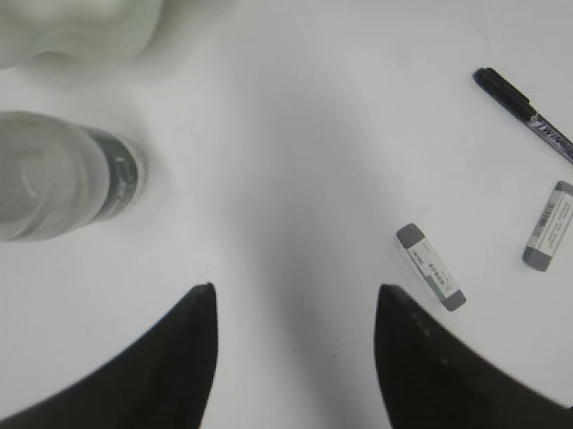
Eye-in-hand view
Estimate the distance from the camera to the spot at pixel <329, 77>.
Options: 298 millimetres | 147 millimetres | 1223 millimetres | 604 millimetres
298 millimetres

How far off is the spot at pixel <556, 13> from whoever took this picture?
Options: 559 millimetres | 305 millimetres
305 millimetres

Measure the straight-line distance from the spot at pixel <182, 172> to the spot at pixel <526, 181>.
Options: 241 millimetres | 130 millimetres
241 millimetres

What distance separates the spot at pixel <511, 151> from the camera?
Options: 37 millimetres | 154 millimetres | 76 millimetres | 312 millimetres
312 millimetres

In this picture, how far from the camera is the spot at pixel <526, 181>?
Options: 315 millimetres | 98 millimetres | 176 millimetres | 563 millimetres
315 millimetres

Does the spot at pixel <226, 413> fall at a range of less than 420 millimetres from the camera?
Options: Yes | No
Yes

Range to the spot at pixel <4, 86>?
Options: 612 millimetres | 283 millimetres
283 millimetres

